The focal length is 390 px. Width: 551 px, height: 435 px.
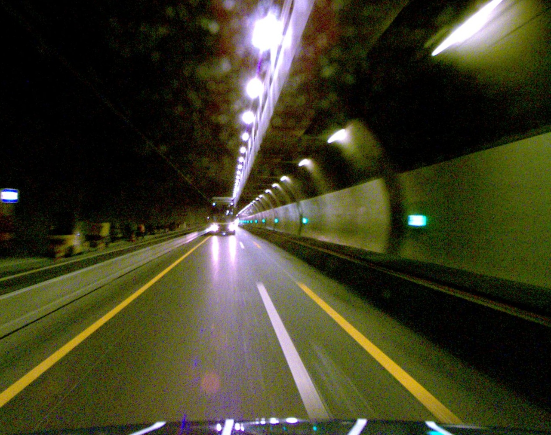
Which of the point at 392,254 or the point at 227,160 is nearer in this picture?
the point at 392,254

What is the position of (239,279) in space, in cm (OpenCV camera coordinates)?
(-106, 172, 1080)

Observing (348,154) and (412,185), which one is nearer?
(412,185)

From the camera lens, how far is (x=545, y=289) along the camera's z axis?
26.8ft

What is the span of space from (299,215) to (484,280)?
2712 cm

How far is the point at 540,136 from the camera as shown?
26.7 feet

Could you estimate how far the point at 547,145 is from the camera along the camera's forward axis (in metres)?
8.11

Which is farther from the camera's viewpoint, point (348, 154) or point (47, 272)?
point (348, 154)

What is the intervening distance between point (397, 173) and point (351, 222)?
6852 millimetres

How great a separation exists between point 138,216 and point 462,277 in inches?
1506

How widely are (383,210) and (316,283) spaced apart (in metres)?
7.69

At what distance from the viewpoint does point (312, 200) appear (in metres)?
29.7

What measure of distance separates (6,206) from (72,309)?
39.3 ft

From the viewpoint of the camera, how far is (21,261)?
1594 cm

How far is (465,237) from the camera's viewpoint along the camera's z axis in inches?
437

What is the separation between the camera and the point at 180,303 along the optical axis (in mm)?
7712

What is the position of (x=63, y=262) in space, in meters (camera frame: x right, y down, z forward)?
(-9.08, 1.89, 15.64)

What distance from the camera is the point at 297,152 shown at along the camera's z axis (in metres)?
24.1

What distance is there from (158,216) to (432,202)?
156ft

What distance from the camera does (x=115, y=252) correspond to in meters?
21.2

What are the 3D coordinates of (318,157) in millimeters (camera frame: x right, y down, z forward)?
(2150, -3282, 21847)

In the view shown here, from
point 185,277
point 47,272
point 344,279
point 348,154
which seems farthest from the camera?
point 348,154

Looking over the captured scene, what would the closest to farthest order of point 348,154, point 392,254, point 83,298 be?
1. point 83,298
2. point 392,254
3. point 348,154
